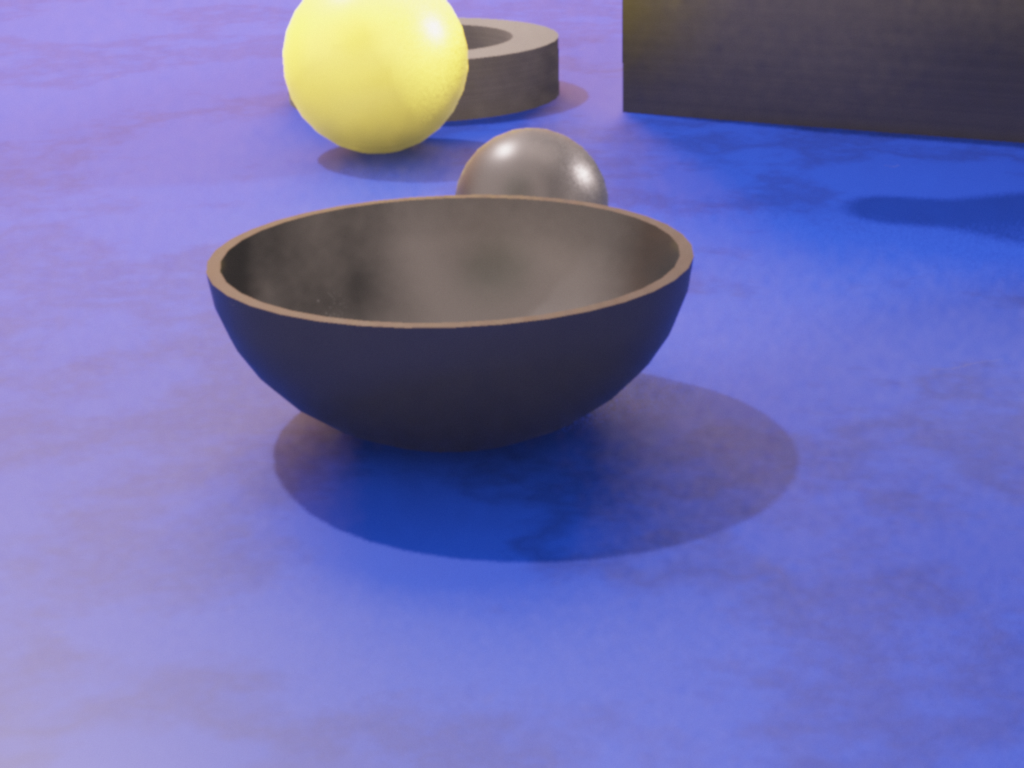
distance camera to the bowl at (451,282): 45.5cm.
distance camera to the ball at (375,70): 63.8cm.
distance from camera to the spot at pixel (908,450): 39.3cm.
